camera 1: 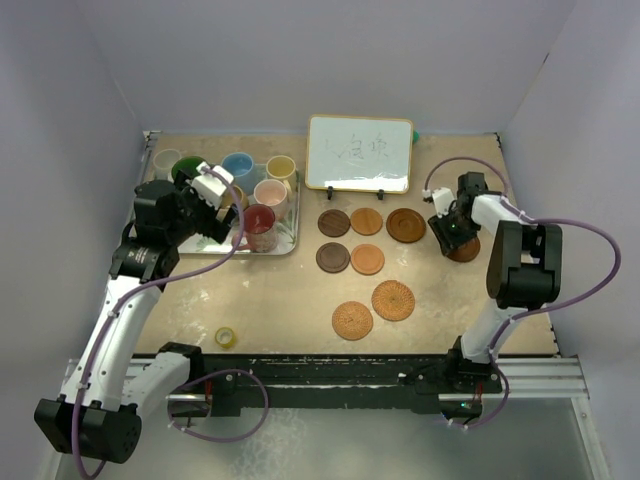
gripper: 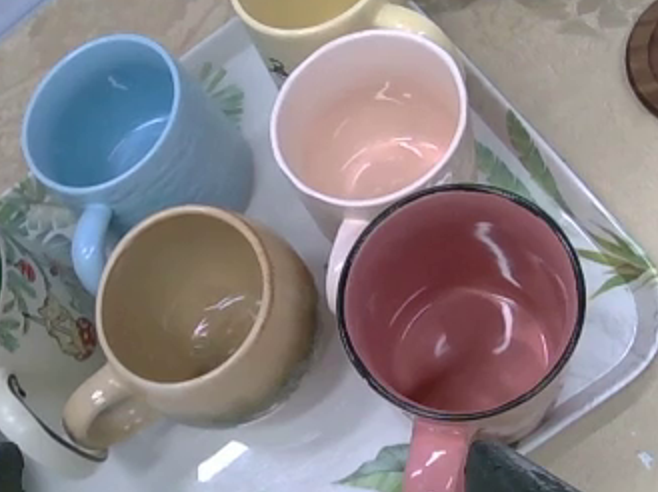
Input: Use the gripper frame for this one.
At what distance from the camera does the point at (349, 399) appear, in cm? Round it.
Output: 39
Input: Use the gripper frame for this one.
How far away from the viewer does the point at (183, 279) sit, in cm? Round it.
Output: 38
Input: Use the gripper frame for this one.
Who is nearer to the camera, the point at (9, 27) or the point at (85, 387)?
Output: point at (85, 387)
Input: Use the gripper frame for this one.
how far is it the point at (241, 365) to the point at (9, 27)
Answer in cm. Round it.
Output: 38
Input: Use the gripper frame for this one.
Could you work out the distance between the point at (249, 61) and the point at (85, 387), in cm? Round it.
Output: 23
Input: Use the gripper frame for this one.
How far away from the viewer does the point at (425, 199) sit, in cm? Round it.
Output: 29
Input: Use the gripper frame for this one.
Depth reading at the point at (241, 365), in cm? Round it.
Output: 32
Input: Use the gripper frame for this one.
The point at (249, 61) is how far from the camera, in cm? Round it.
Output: 49
